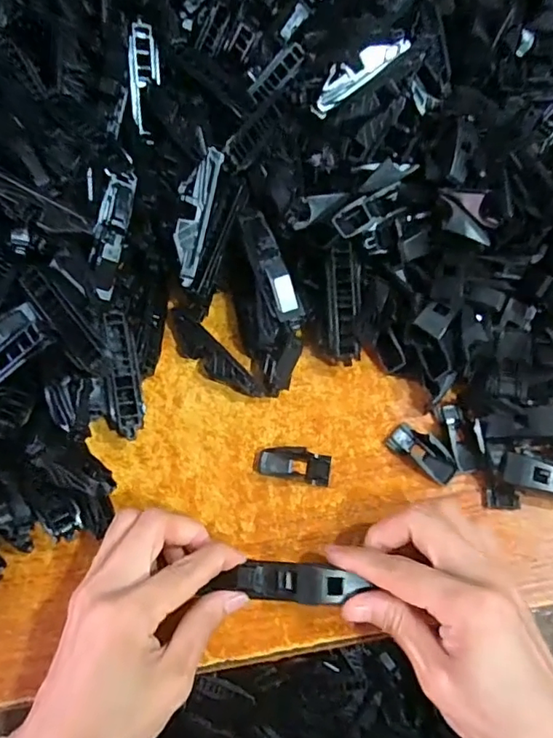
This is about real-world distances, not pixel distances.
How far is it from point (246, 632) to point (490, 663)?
0.398 feet

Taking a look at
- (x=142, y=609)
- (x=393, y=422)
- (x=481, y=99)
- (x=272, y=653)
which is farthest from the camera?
(x=481, y=99)

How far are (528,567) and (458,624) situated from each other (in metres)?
0.09

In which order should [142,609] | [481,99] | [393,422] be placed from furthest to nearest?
[481,99] > [393,422] > [142,609]

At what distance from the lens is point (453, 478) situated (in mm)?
313

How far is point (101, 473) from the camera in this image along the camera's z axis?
11.22 inches

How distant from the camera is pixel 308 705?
60.1 centimetres

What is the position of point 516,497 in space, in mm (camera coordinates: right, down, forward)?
(136, 73, 307)

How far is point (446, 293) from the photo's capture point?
0.32 metres

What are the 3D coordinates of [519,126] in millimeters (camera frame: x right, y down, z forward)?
(170, -170, 379)

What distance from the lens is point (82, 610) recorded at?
0.795ft

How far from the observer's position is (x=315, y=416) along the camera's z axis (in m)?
0.33

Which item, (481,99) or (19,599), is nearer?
(19,599)

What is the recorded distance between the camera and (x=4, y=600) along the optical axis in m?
0.29

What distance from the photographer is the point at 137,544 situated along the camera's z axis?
262mm

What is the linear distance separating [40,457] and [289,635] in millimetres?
158

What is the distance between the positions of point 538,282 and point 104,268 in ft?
0.86

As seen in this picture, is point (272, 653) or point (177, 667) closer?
point (177, 667)

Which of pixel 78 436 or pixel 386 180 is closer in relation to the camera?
pixel 78 436

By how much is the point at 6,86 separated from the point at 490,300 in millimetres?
349

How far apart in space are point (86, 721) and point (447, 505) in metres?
0.19

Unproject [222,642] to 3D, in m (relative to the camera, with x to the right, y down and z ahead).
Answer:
(-0.028, 0.143, 0.283)

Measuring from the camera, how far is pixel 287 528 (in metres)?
0.30
